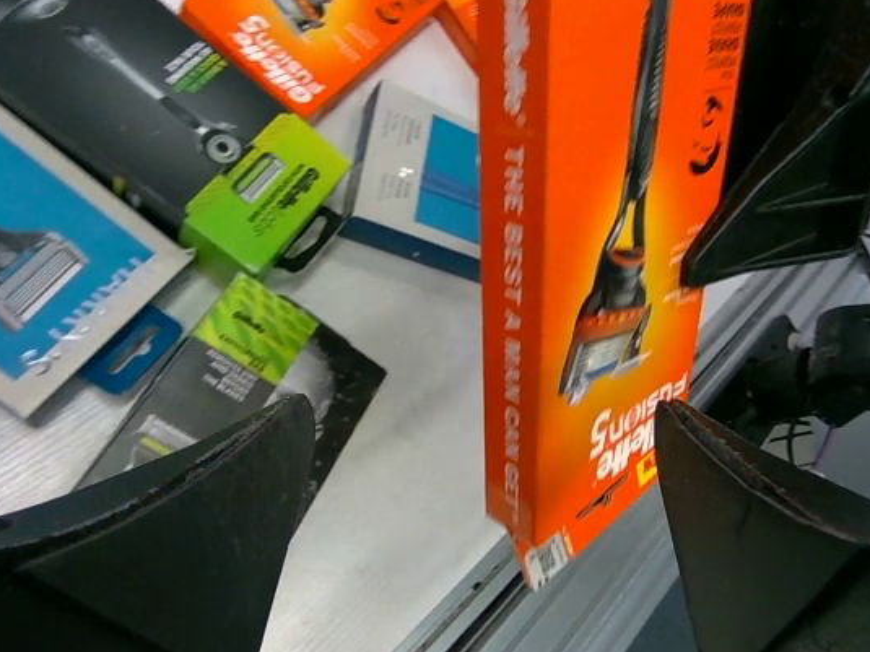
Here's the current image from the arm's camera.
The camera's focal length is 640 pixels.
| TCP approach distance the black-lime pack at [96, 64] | 23 centimeters. |
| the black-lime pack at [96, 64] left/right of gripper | Left. |
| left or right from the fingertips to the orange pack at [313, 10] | Left. |
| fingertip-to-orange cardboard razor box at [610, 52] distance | 9 centimeters. |
